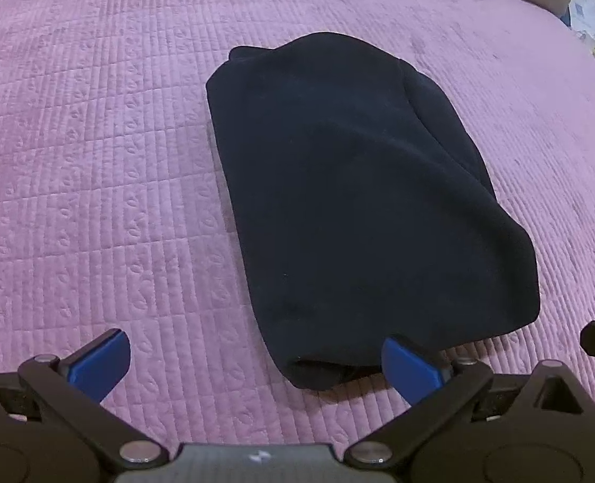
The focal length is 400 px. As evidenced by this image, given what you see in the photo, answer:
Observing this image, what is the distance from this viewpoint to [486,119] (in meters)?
0.427

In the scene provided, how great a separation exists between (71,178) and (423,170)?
0.902ft

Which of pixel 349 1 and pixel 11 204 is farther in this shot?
pixel 349 1

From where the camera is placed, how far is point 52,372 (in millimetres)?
79

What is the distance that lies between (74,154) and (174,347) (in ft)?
0.635

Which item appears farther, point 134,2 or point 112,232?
point 134,2

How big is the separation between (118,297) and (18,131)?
0.700 ft

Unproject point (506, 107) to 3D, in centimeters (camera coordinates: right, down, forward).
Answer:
(28.3, -17.5, 45.7)

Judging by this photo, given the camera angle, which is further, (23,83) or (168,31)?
(168,31)

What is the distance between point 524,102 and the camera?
48.0cm

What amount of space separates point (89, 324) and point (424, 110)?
0.980 ft

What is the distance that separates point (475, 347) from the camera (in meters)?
0.275

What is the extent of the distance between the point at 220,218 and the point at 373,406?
0.572 ft

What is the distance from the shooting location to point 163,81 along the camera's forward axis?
36.8 centimetres

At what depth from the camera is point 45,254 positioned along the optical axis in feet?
0.828

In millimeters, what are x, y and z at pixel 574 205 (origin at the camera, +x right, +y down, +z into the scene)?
(330, -41, 388)

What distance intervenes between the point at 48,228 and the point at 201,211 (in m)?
0.122

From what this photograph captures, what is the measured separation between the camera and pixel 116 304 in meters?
0.246

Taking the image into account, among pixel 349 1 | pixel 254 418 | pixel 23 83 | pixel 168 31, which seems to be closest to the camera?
pixel 254 418

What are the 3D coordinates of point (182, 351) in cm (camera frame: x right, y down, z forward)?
(-7.2, 7.1, 24.0)

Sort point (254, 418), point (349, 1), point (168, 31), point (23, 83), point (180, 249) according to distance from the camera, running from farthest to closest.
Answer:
point (349, 1) > point (168, 31) > point (23, 83) > point (180, 249) > point (254, 418)

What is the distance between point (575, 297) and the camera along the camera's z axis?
0.319m

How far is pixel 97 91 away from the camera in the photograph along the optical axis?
34.7 centimetres
